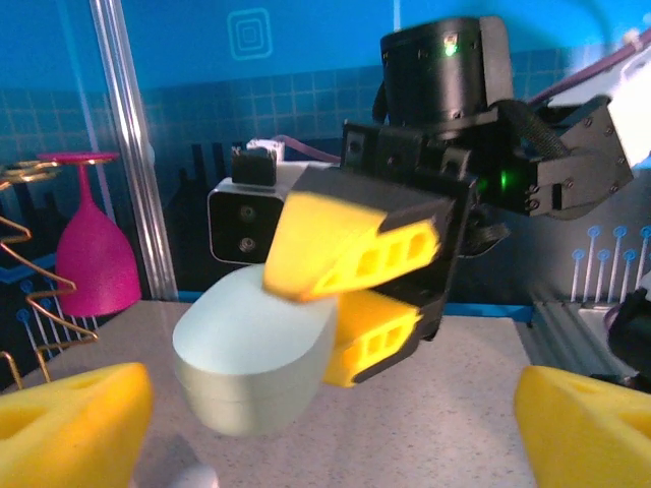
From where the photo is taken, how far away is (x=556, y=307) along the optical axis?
64.8cm

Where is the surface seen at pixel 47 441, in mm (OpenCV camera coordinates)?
(-44, 31, 62)

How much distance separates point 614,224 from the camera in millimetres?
614

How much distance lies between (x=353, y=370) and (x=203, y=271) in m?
0.74

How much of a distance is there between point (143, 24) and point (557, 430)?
83.8 centimetres

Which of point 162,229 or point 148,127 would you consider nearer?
point 148,127

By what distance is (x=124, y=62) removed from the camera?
709mm

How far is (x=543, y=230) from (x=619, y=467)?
0.66 meters

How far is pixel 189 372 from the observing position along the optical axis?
0.09 meters

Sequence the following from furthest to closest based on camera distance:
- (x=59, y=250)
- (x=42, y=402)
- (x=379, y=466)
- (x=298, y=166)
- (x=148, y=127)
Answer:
(x=148, y=127) > (x=59, y=250) > (x=379, y=466) > (x=298, y=166) > (x=42, y=402)

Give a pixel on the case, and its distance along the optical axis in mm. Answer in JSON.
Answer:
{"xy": [255, 356], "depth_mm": 95}

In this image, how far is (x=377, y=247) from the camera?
12.1 centimetres

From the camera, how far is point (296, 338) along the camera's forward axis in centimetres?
10.2

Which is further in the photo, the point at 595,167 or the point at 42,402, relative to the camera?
the point at 595,167

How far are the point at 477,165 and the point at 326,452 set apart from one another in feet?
1.05

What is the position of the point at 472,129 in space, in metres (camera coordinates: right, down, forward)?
(0.091, -0.070, 0.243)

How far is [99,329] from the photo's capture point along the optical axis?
69.5 centimetres

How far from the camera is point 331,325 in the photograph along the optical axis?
4.53 inches
